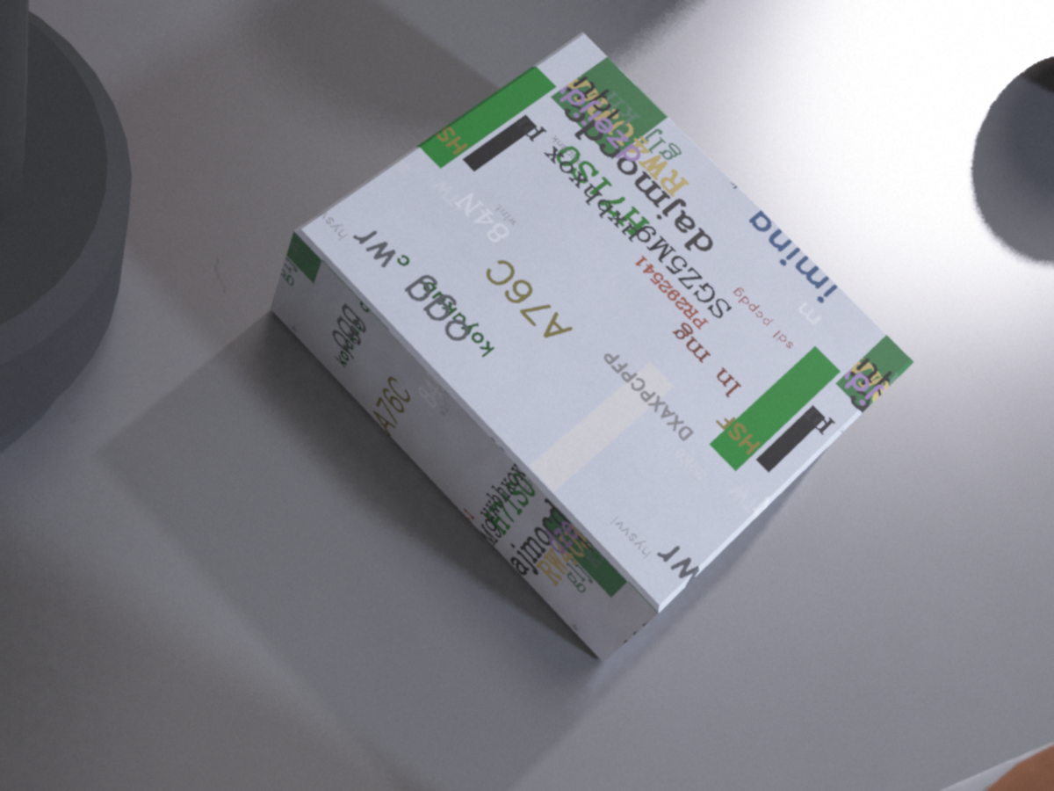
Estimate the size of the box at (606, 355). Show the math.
Real size ≈ 8.7 cm
Edge pixels: (409, 151), (759, 512)
Size in pixels = √((759 - 409)² + (512 - 151)²) = 503 px
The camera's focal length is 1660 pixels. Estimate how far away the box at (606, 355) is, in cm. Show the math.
Depth = focal length · real size / size in pixels = 1660 · 8.7 / 503 = 28.7 cm
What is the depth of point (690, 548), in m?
0.270
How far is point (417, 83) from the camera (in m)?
0.331
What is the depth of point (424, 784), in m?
0.272
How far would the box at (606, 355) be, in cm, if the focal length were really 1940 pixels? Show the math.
Depth = focal length · real size / size in pixels = 1940 · 8.7 / 503 = 33.6 cm
